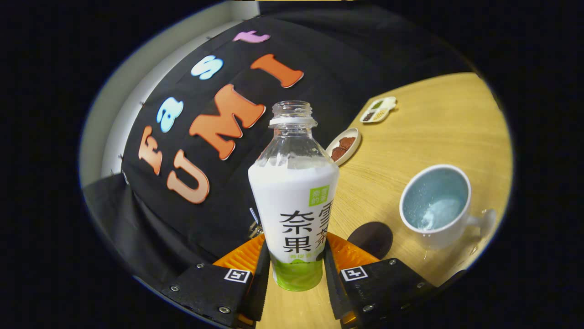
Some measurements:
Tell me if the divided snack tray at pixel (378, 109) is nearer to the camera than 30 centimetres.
No.

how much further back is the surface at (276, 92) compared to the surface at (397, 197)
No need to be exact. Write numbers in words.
Thirty-nine centimetres.

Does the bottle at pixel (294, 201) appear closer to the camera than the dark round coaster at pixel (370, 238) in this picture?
Yes.

